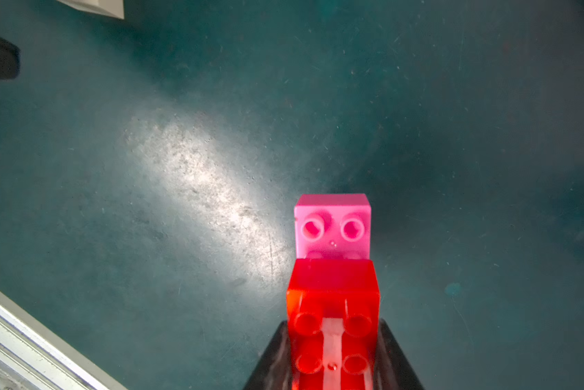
1. How far are the tips of the gripper jaws from the long red brick at [331, 287] (inches)?
~1.0 inches
2. From the camera, how far is the pink brick at [331, 224] (inches)?
~3.9 inches
3. The pink brick at [331, 224]: does the gripper go up or down in its camera picture to point straight at it?
up
